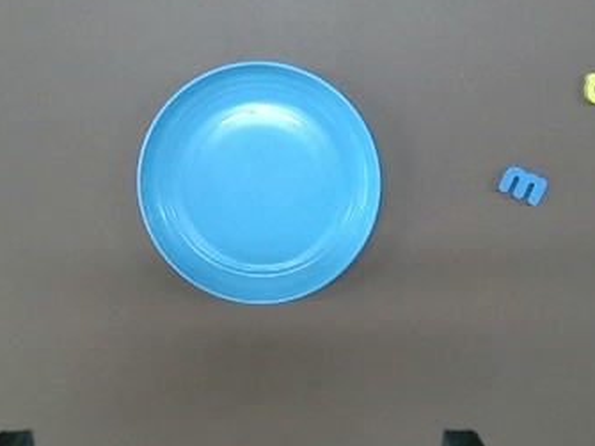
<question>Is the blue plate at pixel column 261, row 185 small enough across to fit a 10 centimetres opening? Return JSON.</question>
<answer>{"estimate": false}</answer>
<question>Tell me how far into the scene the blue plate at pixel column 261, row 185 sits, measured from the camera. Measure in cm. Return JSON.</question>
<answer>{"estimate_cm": 58}</answer>
